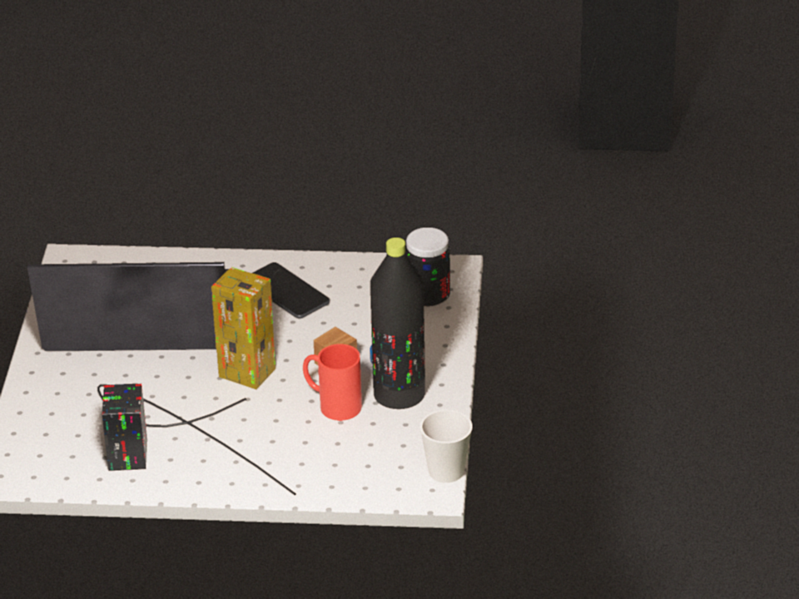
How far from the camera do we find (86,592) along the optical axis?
5142mm

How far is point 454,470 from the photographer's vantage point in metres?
4.065

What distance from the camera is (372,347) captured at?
419.5cm

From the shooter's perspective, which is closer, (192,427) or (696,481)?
(192,427)

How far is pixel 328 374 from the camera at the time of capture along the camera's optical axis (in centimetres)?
415.9

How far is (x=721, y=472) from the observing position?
5.404 metres

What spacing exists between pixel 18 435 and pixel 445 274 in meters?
0.796

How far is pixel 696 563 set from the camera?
16.987ft

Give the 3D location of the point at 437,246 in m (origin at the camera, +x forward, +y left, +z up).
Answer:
(4.394, -0.066, 0.092)

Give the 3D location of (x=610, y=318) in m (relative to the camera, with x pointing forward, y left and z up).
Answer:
(5.842, -0.487, -0.043)

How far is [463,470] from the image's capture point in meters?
4.084

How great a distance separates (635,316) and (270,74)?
139.8 centimetres

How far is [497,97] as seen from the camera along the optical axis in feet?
21.675

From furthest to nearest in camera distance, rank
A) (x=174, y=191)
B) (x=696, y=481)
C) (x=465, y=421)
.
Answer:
(x=174, y=191) → (x=696, y=481) → (x=465, y=421)

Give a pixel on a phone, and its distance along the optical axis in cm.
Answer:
(292,291), 448.8 cm

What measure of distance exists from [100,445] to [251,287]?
0.361 m

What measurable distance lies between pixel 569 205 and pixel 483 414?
832mm

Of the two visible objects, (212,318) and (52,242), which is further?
(52,242)
